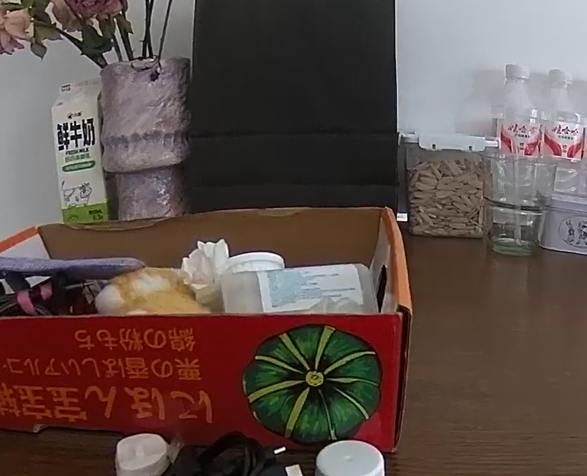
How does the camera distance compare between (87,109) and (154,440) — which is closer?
(154,440)

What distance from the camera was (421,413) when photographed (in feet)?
0.817

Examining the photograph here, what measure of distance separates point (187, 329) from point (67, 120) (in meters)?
0.590

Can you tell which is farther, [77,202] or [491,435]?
[77,202]

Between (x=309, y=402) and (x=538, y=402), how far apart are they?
5.33 inches

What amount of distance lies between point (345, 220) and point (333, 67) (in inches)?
9.99

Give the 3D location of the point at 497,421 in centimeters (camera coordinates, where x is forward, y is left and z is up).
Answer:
(23.7, -10.4, -9.1)

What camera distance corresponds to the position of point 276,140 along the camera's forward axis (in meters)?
0.622

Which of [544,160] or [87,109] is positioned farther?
[87,109]

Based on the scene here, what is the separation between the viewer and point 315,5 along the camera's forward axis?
1.914 feet

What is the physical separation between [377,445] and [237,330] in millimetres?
81

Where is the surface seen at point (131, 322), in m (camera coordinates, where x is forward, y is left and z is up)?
(0.212, 0.069, -0.033)

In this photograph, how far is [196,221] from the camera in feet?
1.427

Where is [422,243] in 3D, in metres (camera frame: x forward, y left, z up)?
(0.586, -0.147, -0.004)

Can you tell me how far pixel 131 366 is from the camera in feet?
0.717

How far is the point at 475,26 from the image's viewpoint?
0.638m

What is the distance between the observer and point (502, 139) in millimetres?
617

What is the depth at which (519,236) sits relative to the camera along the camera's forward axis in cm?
54.2

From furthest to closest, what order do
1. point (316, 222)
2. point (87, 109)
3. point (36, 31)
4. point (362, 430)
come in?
point (87, 109) > point (36, 31) > point (316, 222) > point (362, 430)

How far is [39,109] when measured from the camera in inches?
31.20

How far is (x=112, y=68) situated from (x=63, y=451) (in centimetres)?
53.3

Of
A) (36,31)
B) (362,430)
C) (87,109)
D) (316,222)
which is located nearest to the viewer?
(362,430)

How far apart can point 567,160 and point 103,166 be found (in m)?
0.614
